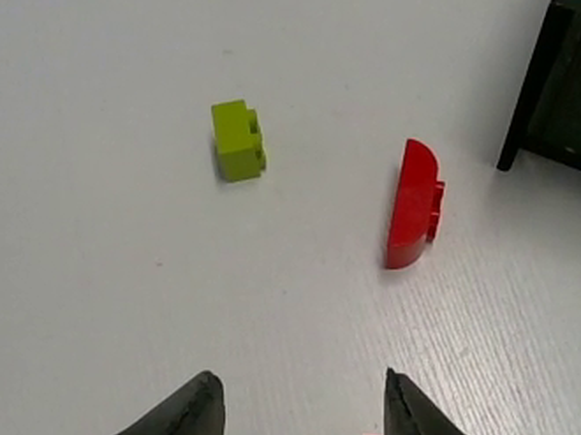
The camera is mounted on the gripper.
the small green plastic brick at pixel (x=238, y=140) camera distance (cm)	37.1
the small green plastic brick at pixel (x=238, y=140) span (cm)	4.1
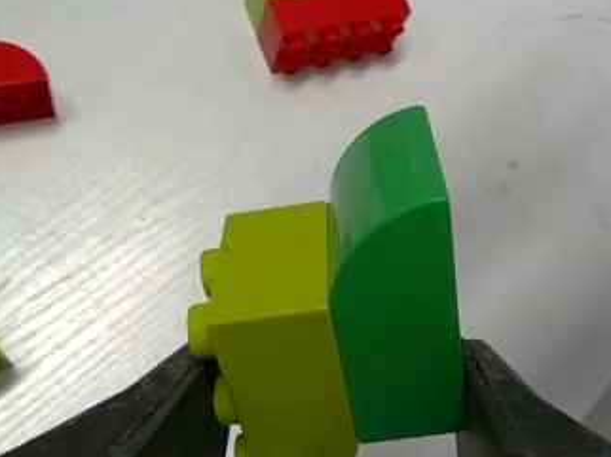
the yellow-green brick at pixel (x=264, y=325) camera distance (cm)	11.3
the green lego at pixel (x=395, y=277) span (cm)	5.4
